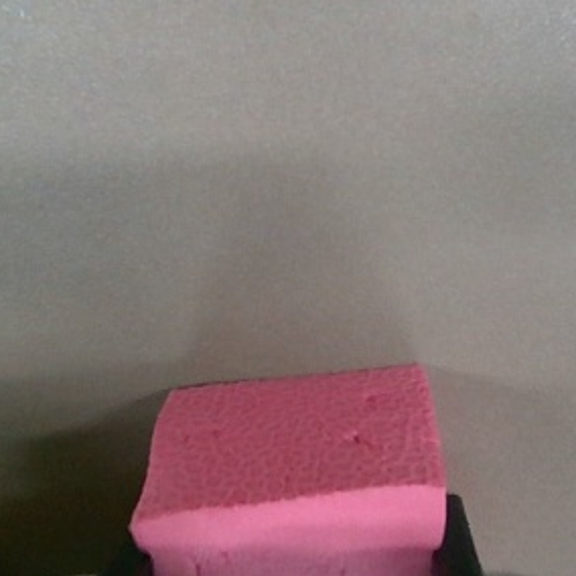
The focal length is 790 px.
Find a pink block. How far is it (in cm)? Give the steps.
Position in the image: (289, 522)
Edge pixels: (145, 547), (433, 547)
Span in the image = 433 − 145 = 288 px
True span ≈ 4.9 cm
Distance from the camera = focal length × true span / span in the image = 790 × 4.9 / 288 = 13.4 cm
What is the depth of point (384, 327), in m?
0.182
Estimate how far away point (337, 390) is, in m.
0.171
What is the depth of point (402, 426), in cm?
15.2
